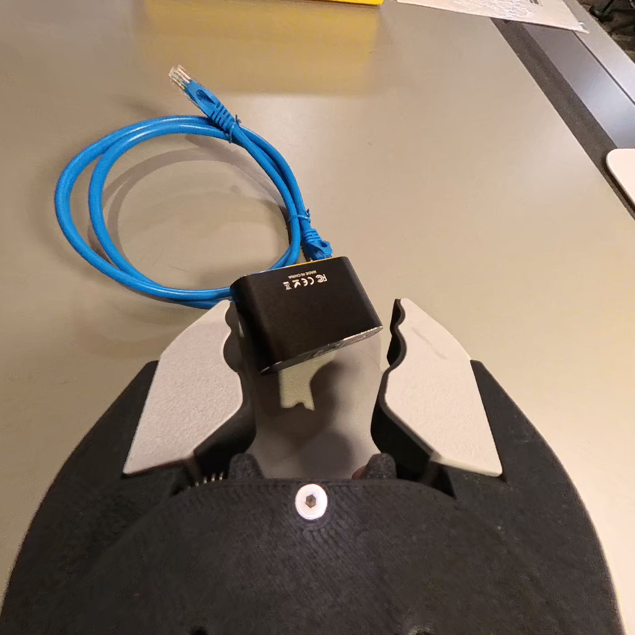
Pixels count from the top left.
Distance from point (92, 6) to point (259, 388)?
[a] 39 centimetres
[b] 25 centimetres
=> [a]
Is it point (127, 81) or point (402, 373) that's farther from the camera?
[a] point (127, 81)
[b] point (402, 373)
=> [a]
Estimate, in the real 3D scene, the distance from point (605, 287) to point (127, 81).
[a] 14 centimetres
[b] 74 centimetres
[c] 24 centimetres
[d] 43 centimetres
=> [d]
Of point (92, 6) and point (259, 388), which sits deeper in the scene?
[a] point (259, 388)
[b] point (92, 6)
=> [b]
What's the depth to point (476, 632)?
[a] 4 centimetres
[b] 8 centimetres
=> [a]
